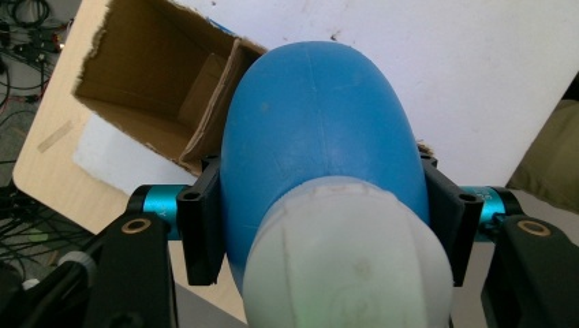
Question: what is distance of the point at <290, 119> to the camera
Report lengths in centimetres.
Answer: 9 centimetres from the camera.

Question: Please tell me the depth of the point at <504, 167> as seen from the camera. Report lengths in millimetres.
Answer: 340 millimetres or so.

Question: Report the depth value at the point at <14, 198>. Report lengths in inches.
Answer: 39 inches from the camera.

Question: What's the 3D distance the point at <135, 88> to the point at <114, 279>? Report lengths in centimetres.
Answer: Around 26 centimetres.

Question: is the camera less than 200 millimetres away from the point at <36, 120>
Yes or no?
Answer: no

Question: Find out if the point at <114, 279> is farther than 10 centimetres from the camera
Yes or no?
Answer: no

